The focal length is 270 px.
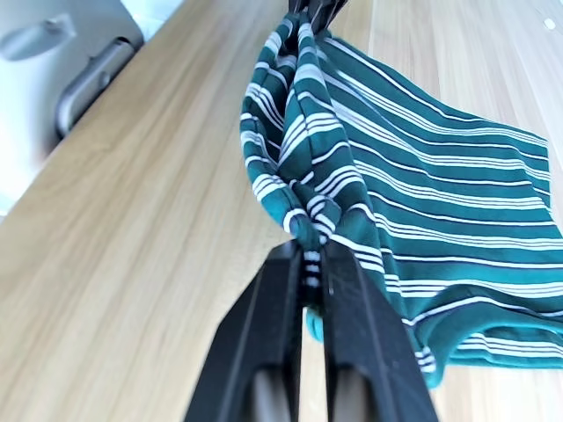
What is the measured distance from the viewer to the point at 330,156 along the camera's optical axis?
0.142m

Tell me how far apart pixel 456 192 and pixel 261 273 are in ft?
0.703

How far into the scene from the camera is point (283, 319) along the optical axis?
6.0 centimetres

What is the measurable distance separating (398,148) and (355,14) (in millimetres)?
189

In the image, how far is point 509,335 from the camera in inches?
6.88

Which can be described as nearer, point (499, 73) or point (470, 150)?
point (470, 150)

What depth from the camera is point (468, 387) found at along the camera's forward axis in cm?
15.7

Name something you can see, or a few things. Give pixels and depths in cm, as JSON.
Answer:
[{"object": "T-shirt", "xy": [387, 185], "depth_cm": 19.9}]

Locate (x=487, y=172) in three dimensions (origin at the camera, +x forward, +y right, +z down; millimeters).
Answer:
(239, 179, -47)

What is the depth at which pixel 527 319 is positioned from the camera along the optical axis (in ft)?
0.592

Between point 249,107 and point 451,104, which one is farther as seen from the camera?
point 451,104

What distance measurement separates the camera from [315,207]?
116mm

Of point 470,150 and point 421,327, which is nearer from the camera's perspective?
point 421,327

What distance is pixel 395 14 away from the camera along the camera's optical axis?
0.333 metres

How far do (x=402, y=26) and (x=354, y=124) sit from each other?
0.722 ft

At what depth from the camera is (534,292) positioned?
0.633 feet

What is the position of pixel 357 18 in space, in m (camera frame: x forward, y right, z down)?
(0.296, 0.077, -0.228)

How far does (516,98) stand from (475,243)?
0.894 ft
